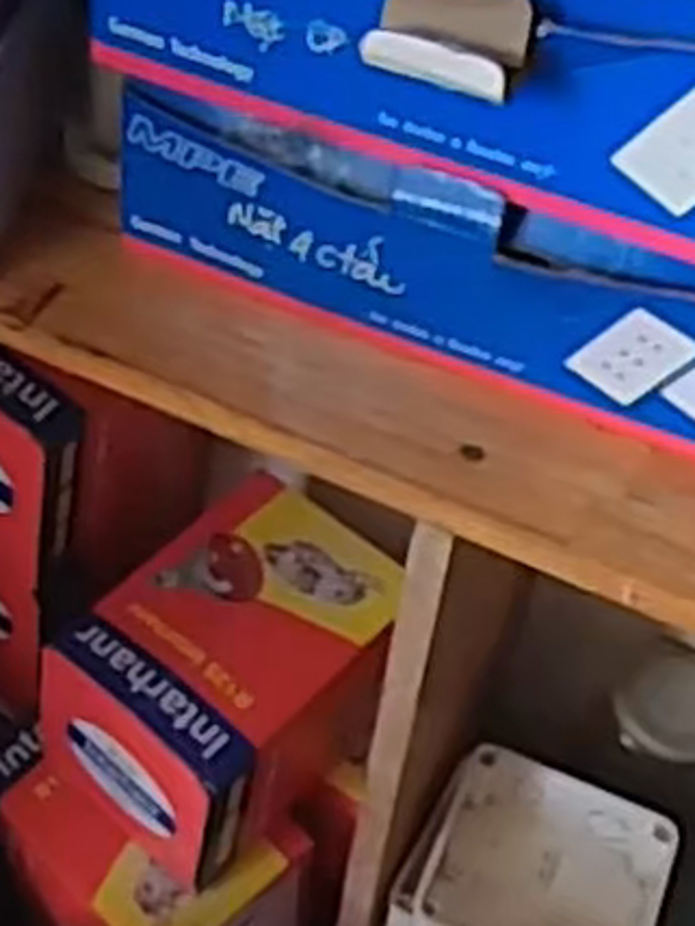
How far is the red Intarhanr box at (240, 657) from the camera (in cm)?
81.2
